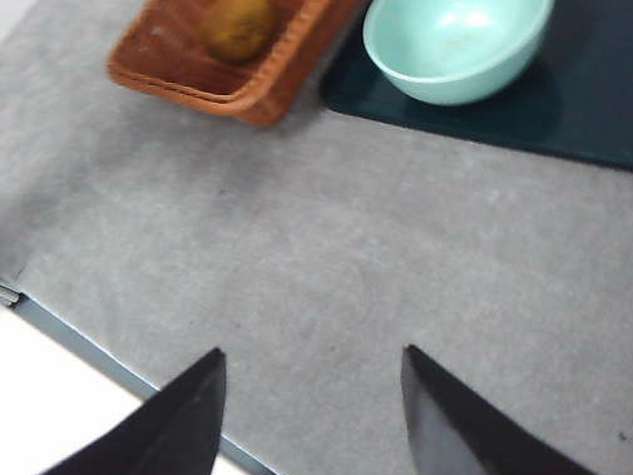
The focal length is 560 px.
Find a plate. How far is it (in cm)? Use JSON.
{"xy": [627, 95], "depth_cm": 35.4}
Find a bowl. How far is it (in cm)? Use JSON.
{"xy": [460, 19], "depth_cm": 42.5}
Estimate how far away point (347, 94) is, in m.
0.45
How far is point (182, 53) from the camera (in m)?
0.55
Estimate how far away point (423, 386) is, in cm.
10.1
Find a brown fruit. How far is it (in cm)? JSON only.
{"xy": [240, 23], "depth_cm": 48.0}
